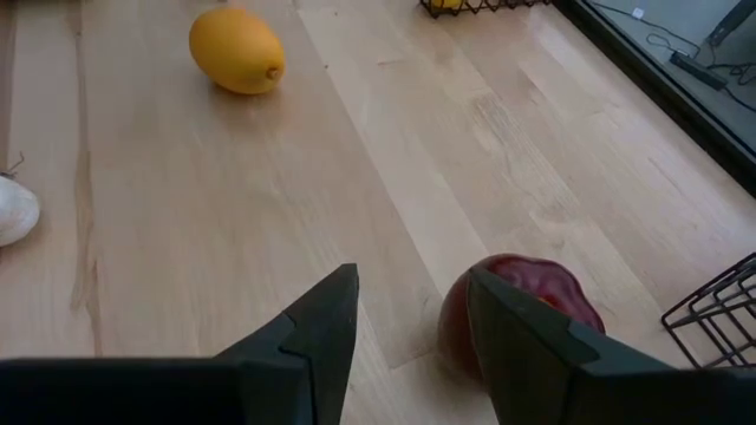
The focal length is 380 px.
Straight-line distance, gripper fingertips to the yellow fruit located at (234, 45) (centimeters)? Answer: The Euclidean distance from the gripper fingertips to the yellow fruit located at (234, 45) is 24.3 cm.
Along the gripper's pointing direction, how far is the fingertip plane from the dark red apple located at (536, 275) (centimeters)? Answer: The axial distance from the jaws to the dark red apple located at (536, 275) is 5.5 cm.
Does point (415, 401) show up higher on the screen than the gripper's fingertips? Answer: No.
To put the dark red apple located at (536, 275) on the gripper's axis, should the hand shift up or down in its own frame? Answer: In the end effector's frame, the vertical direction toward the dark red apple located at (536, 275) is down.
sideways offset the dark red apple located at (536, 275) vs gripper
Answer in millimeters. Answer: The off-center distance of the dark red apple located at (536, 275) from the gripper centerline is 60 mm right.
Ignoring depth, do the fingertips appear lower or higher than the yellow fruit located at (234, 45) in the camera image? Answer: In the camera image, the fingertips appear lower than the yellow fruit located at (234, 45).
